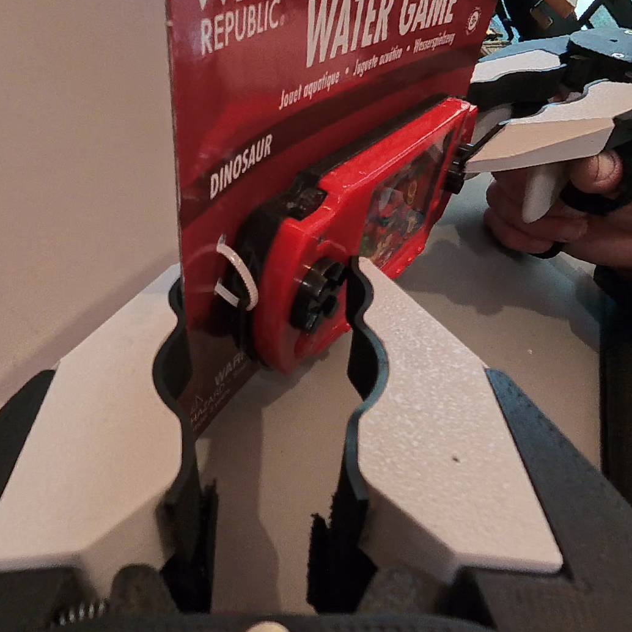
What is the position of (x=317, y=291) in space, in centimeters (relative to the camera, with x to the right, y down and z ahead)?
(-0.1, -0.7, 13.0)

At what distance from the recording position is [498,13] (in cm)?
157.5

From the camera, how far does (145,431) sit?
77mm

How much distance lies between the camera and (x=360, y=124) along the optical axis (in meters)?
0.154

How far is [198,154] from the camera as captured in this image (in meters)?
0.099

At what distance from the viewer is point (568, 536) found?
0.068 m

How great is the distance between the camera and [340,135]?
0.147 meters

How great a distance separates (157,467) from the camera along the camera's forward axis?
7.1 cm

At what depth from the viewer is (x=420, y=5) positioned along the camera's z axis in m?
0.153

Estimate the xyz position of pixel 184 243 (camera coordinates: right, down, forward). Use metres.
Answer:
(-0.030, -0.016, 0.105)

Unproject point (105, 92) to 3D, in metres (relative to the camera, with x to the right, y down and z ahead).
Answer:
(-0.099, -0.103, 0.216)

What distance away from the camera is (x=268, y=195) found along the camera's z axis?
12.8cm
